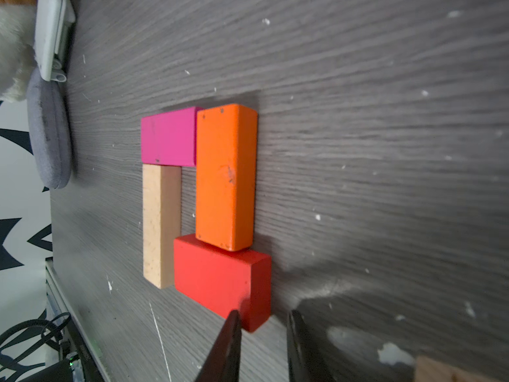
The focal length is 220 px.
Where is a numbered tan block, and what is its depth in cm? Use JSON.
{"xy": [160, 177], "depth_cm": 13.4}
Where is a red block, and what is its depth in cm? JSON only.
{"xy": [221, 278], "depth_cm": 10.4}
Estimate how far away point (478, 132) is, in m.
0.058
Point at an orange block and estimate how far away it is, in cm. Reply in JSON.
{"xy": [225, 124], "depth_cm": 9.6}
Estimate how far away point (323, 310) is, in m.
0.088
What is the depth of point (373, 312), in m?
0.076
